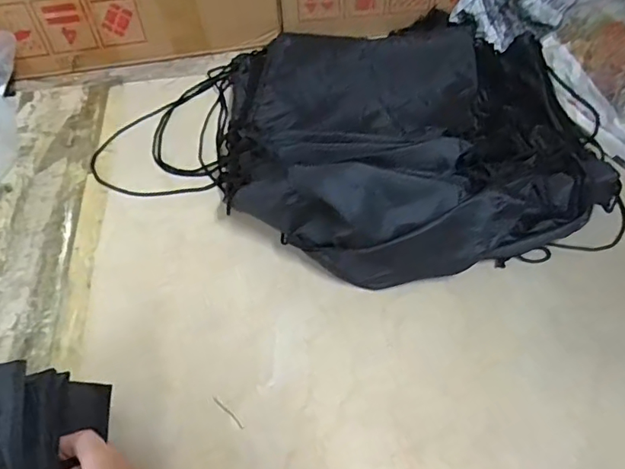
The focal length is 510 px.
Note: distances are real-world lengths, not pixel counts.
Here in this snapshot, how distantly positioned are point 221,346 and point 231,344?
0.01m

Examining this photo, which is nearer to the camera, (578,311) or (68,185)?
(578,311)

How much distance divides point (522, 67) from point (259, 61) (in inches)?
14.37

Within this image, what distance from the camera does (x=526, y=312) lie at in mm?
499

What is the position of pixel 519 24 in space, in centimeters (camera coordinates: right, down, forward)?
(30.3, -30.5, 75.9)

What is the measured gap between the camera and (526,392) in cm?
44.4

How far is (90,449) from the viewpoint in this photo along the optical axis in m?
0.35

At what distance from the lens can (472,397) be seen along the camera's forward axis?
44.0 centimetres

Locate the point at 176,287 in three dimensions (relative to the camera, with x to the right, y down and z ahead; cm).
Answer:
(-14.2, 5.6, 53.8)

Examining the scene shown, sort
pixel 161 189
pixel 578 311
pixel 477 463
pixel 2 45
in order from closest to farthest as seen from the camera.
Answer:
pixel 477 463 < pixel 578 311 < pixel 161 189 < pixel 2 45

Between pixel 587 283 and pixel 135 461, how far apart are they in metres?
0.47

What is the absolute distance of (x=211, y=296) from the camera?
52.8cm

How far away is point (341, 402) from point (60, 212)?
0.40m

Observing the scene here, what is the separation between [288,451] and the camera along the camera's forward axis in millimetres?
421

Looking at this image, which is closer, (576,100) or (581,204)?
(581,204)

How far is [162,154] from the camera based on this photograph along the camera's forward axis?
67.7 cm

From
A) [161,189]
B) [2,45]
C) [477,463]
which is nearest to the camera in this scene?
[477,463]

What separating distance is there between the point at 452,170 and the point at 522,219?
0.323 ft

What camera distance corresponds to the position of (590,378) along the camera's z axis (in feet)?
1.47

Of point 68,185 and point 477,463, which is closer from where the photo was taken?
point 477,463

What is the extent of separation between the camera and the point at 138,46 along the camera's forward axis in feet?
2.64

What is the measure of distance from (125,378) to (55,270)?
0.535 feet

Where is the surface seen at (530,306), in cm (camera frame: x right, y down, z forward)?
(21.9, 7.2, 50.3)
